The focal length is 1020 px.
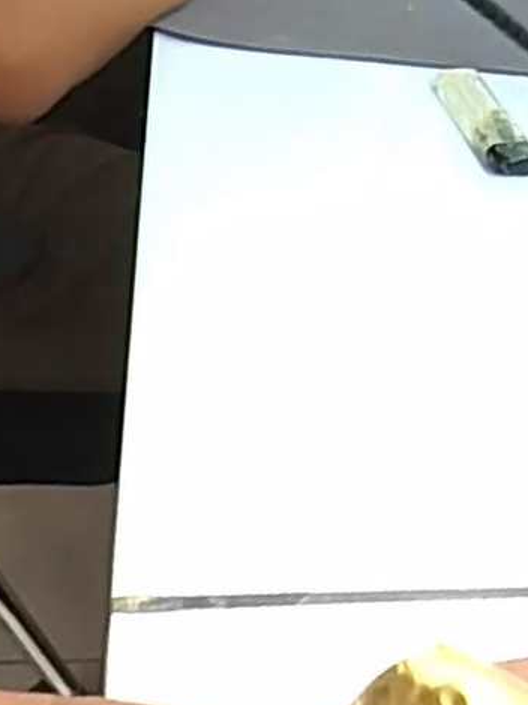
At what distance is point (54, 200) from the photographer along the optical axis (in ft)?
2.515

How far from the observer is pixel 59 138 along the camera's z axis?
0.804m

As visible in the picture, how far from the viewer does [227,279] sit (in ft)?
2.016

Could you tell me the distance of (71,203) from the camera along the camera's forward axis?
761 mm

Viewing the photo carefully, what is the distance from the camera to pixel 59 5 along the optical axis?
17.55 inches

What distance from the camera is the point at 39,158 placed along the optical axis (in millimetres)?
782

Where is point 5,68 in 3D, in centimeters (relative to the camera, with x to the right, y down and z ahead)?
(-11.6, -12.8, 46.7)

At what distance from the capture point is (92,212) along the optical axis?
2.492 ft

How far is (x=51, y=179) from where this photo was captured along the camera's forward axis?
0.775m

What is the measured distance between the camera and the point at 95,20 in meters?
0.465
